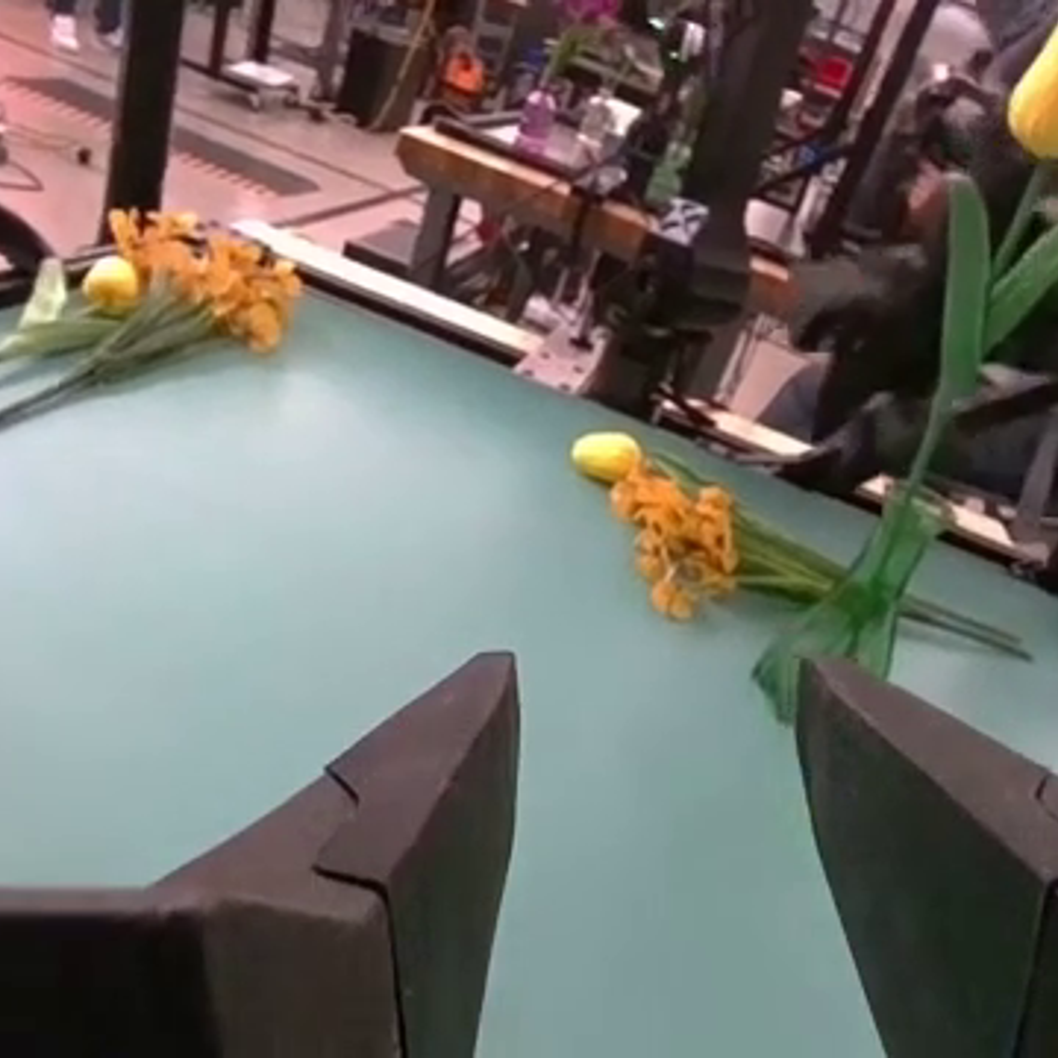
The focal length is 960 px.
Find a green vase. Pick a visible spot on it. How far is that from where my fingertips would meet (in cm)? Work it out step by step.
Where the fingertips would meet: pixel (671, 704), depth ≈ 11.0 cm
Green vase: pixel (847, 627), depth ≈ 48.8 cm
Ahead = object depth - fingertip depth = 48.8 - 11.0 = 37.8 cm
Right of the fingertips ≈ 12.6 cm
Down from the fingertips ≈ 2.7 cm
Straight-line distance = √(ahead² + right² + down²) = √(37.8² + 12.6² + 2.7²) = 39.9 cm
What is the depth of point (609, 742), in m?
0.430
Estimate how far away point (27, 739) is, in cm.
33.0
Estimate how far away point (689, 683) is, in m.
0.489
